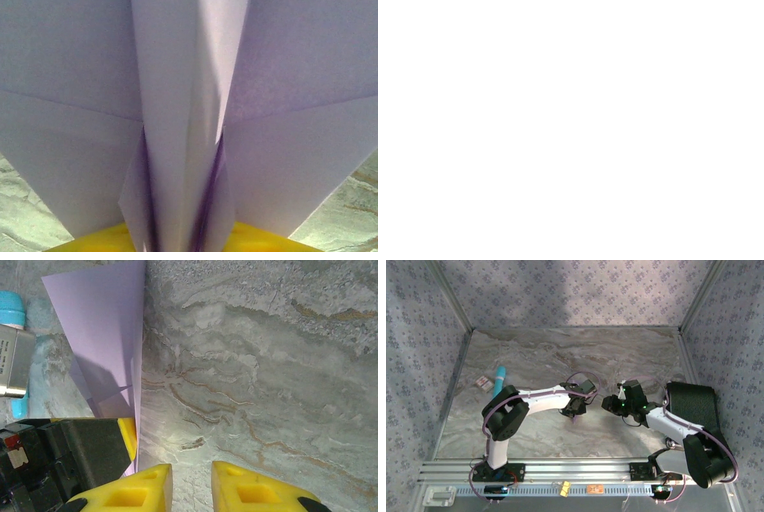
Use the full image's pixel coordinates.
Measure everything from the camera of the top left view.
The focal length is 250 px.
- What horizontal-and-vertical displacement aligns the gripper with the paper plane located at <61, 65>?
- 4.0 cm to the left, 5.7 cm up
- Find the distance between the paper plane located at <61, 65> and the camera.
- 8.5 cm
